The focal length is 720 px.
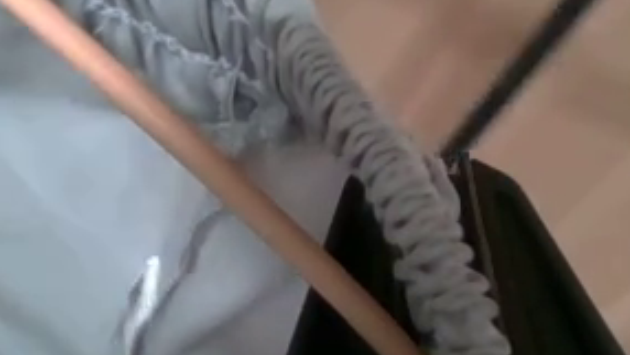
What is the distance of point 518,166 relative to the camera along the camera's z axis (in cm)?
100.0

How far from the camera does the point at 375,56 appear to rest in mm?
886

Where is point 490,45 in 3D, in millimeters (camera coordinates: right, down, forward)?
(212, -158, 859)

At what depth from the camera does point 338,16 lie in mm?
847

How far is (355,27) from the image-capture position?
2.812ft

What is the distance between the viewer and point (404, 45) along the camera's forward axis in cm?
86.9

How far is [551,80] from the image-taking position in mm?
897

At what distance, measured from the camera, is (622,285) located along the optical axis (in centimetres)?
111.7

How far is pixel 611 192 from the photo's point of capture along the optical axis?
1.034 metres

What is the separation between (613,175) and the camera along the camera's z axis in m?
1.017
